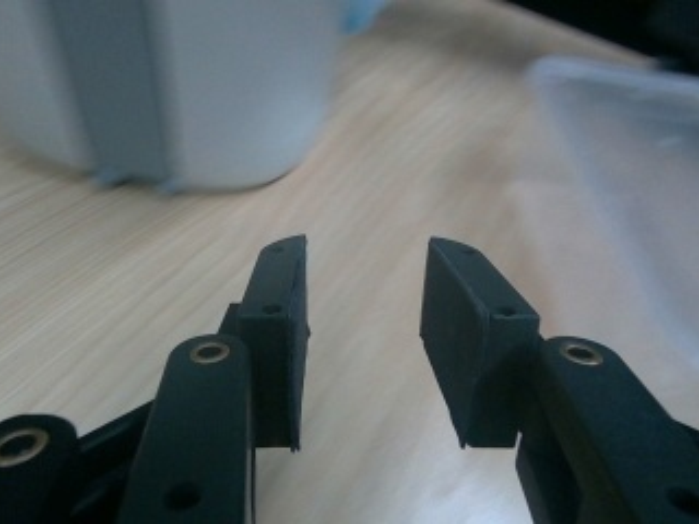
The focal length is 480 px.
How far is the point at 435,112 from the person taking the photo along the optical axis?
1.019 feet

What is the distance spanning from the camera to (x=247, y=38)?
6.68 inches

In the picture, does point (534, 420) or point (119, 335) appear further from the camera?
point (119, 335)

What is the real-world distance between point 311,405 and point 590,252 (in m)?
0.169

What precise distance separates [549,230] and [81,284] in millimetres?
227

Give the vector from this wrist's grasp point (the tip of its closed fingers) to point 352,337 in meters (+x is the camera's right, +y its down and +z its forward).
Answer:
(-0.002, 0.023, 0.081)

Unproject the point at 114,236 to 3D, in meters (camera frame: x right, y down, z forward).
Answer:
(-0.105, -0.011, 0.205)

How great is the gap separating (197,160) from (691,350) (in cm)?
23.3

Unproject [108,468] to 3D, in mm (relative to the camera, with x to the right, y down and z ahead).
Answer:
(-33, 29, 63)

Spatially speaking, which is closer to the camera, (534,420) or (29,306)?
(534,420)

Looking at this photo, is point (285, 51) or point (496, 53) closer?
point (285, 51)

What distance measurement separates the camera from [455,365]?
3.49 inches

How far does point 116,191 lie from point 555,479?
217 millimetres

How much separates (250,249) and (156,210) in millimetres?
50

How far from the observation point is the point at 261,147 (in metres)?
0.213

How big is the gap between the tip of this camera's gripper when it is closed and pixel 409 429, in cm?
8.3

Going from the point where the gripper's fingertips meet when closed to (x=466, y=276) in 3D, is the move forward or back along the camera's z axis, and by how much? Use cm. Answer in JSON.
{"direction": "back", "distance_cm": 2.5}

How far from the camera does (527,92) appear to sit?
13.69 inches

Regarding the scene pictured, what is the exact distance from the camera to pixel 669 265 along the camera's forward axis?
0.248 m

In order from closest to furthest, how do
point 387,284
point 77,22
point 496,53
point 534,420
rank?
point 534,420
point 77,22
point 387,284
point 496,53

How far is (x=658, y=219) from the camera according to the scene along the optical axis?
0.267 metres

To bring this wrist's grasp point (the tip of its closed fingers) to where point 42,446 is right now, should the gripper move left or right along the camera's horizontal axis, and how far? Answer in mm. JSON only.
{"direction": "left", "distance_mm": 40}

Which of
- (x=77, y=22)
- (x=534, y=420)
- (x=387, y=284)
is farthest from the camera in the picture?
(x=387, y=284)

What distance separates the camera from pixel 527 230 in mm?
253

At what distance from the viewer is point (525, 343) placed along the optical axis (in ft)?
0.254

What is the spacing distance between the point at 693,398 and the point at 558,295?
65 millimetres

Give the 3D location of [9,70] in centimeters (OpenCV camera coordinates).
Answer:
(-13.2, -7.5, 17.6)
